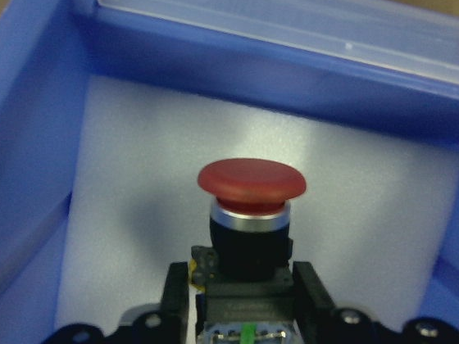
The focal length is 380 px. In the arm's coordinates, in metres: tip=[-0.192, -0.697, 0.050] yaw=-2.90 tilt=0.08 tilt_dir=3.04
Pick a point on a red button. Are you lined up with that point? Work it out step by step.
Red button: at (249, 186)
Going straight down, the gripper lands at: (240, 284)
Gap right in the image: about 0.001 m
Gap up in the image: about 0.048 m
Image right, in the arm's axes = (cos(yaw), sin(yaw)) = (cos(-2.90), sin(-2.90)) = (-0.971, -0.239)
Image up, in the arm's axes = (-sin(yaw), cos(yaw)) = (0.239, -0.971)
Move = gap right * image right + gap up * image up = 0.001 * (-0.971, -0.239) + 0.048 * (0.239, -0.971) = (0.011, -0.047) m
Target = tip + move = (-0.192, -0.697) + (0.011, -0.047) = (-0.181, -0.744) m
Length of the move = sqrt(0.011^2 + (-0.047)^2) = 0.048 m
Lined up (within 0.02 m)? 0.048 >= 0.02, so no
